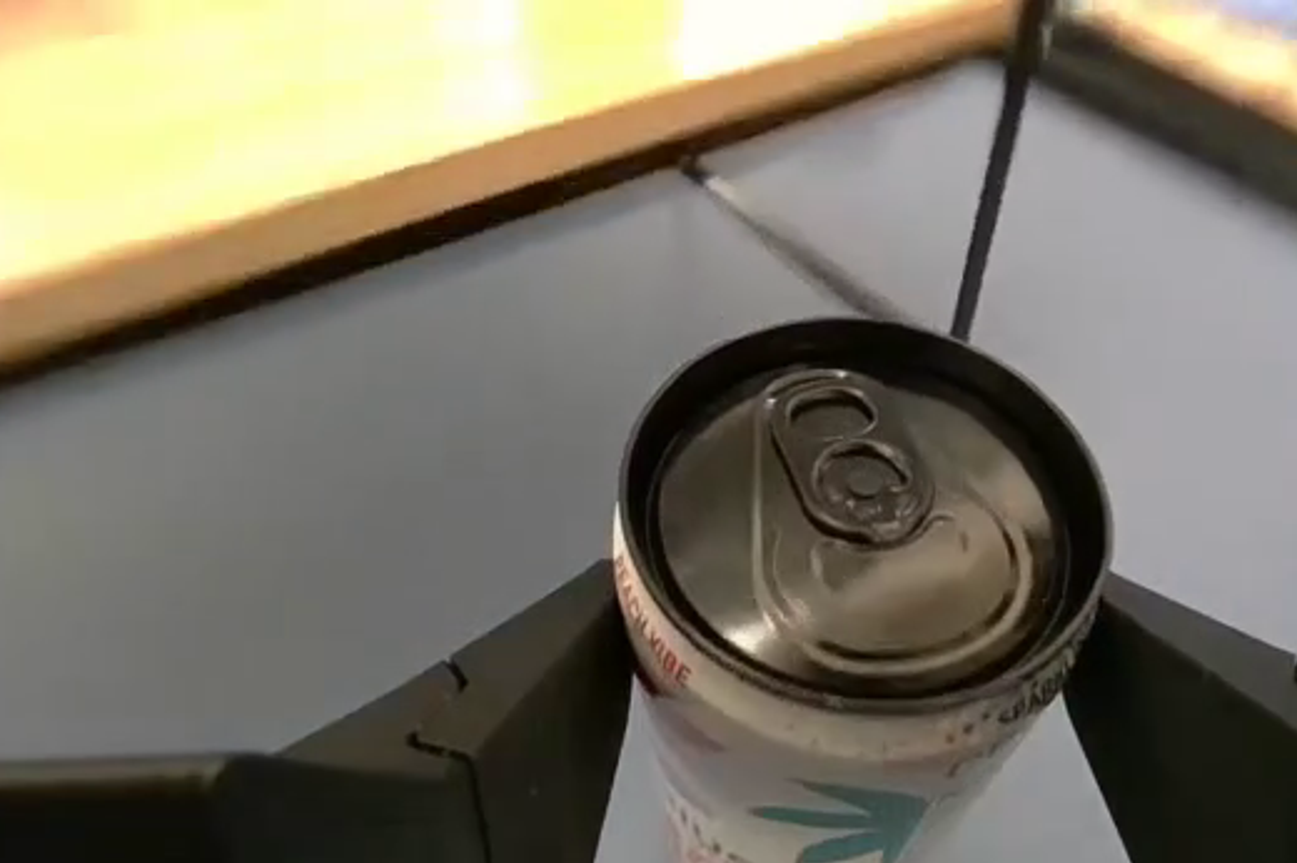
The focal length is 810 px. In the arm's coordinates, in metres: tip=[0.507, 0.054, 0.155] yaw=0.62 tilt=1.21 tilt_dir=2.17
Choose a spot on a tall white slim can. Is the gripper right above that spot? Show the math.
Tall white slim can: at (856, 599)
Going straight down, the gripper lands at: (846, 594)
Gap right in the image ≈ -0.003 m
Gap up in the image ≈ -0.019 m
Image right, in the arm's axes = (cos(yaw), sin(yaw)) = (cos(0.62), sin(0.62)) = (0.814, 0.581)
Image up, in the arm's axes = (-sin(yaw), cos(yaw)) = (-0.581, 0.814)
Move = gap right · image right + gap up · image up = -0.003 · (0.814, 0.581) + (-0.019) · (-0.581, 0.814) = (0.009, -0.017) m
Target = tip + move = (0.507, 0.054) + (0.009, -0.017) = (0.516, 0.037) m
Distance to move = √(0.009² + (-0.017)²) = 0.019 m
Lined up (within 0.02 m)? 0.019 < 0.02, so yes
